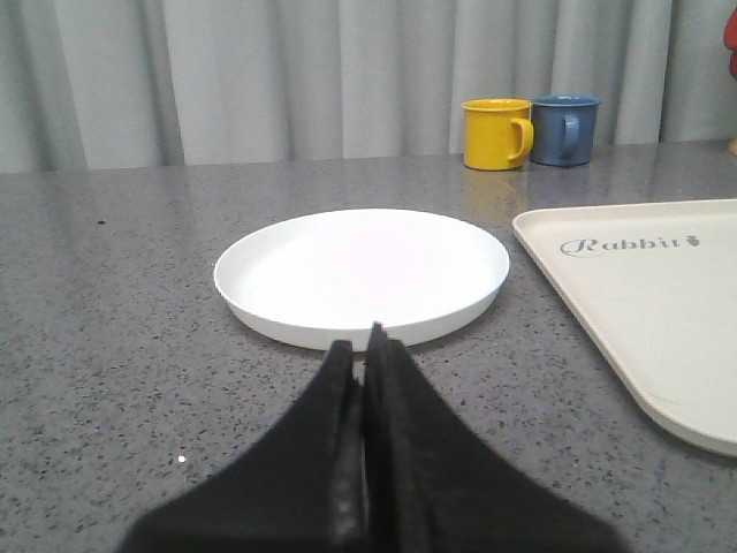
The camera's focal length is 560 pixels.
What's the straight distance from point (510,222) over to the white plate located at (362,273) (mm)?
154 mm.
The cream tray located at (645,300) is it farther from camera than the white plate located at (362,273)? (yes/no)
No.
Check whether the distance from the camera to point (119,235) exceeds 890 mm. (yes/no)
No.
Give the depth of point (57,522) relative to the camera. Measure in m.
0.199 m.
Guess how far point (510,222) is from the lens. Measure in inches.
18.4 in.
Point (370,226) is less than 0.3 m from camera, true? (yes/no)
No.
